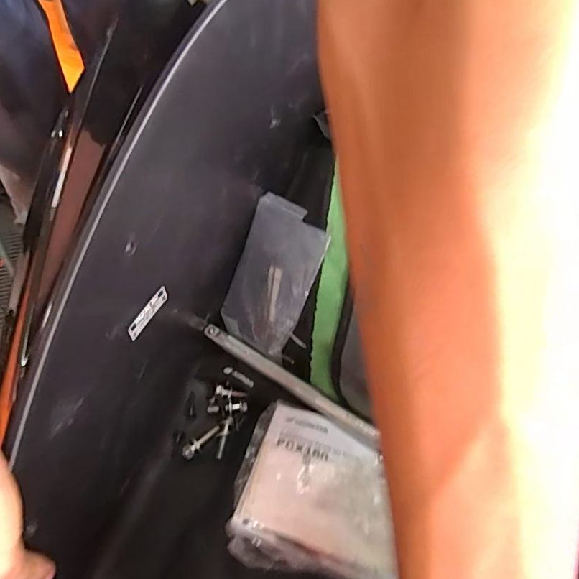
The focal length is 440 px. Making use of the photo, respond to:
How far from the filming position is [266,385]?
40.5cm

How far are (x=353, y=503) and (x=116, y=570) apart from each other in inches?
7.94

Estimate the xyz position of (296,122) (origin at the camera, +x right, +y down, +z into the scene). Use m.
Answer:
(0.006, -0.150, 0.392)

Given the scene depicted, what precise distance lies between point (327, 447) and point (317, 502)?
0.143ft

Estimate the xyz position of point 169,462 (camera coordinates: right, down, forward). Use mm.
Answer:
(-108, 156, 399)

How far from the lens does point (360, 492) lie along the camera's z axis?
325 millimetres

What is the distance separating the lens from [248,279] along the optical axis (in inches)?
16.51

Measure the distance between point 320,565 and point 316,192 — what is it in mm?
287

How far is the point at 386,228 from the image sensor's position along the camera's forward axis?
0.117 m

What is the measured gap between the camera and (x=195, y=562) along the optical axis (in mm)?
357

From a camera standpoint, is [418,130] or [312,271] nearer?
[418,130]

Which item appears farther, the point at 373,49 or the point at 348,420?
the point at 348,420

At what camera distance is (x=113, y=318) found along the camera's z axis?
1.404 ft

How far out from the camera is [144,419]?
1.363ft

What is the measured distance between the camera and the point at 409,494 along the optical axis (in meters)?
0.127

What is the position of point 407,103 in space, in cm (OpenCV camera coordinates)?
(2.8, -4.4, 10.4)

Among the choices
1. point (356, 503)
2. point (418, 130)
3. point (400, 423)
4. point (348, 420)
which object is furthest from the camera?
point (348, 420)

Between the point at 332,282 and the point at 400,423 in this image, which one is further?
the point at 332,282

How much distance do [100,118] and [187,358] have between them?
236 millimetres

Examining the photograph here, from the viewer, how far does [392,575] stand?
29.6cm

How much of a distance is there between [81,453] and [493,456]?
1.287ft

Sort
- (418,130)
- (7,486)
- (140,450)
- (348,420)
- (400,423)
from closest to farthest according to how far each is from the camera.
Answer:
(418,130) < (400,423) < (7,486) < (348,420) < (140,450)

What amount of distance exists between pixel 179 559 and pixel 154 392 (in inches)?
5.57
